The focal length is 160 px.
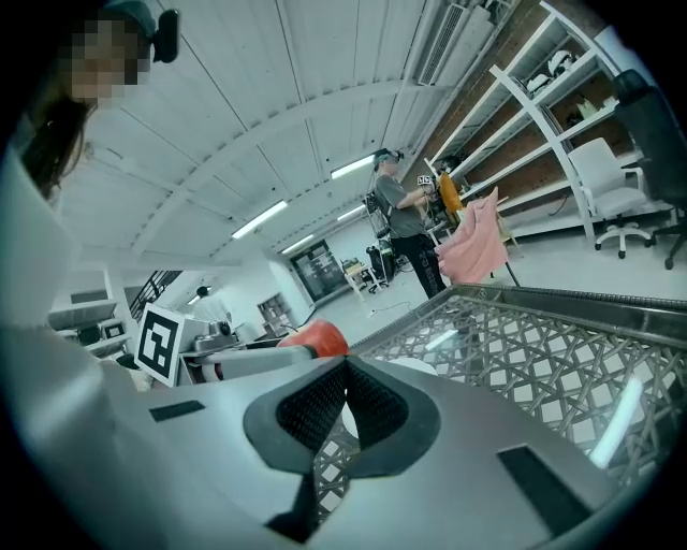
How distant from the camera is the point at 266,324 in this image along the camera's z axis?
174.69 inches

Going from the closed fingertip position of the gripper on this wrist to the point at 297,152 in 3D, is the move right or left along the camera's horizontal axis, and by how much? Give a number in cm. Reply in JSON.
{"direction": "left", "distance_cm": 79.0}

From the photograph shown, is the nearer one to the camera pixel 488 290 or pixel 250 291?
pixel 488 290

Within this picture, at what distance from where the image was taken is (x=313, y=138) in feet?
6.888

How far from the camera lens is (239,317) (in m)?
4.469

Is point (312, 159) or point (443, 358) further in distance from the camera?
point (312, 159)

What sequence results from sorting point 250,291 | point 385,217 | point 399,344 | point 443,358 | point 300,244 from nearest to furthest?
1. point 443,358
2. point 399,344
3. point 385,217
4. point 250,291
5. point 300,244

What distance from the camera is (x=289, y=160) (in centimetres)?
232.5

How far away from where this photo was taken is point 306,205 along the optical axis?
4.054 metres

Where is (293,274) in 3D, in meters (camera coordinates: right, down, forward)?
(-1.814, -0.019, 5.406)

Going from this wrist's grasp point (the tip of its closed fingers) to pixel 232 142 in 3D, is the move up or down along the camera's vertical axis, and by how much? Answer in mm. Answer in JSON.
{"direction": "up", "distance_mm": 1687}

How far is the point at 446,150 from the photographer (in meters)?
2.161

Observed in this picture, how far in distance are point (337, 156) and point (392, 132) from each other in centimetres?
132.8

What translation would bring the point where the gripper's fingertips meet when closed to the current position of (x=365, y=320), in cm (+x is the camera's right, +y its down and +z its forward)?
(33.0, 71.8, 255.7)

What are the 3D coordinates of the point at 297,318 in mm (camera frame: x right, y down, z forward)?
(-1457, 1308, 4666)

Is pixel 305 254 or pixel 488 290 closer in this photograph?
pixel 488 290

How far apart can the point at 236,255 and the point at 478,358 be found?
208.83 inches

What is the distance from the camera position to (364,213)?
536.7 cm

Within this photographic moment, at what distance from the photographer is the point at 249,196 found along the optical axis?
256.1cm

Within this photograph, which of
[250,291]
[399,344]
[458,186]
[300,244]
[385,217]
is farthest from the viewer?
[300,244]

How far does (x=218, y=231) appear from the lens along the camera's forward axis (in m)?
2.862

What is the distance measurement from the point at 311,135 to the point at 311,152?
0.358 meters

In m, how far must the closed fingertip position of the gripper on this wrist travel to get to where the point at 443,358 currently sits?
0.242

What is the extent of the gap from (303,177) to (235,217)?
161.6 cm

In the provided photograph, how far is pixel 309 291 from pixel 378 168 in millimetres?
4531

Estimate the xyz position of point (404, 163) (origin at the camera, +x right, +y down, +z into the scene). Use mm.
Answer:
(1708, -3292, 4092)

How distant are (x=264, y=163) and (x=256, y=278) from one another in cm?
332.9
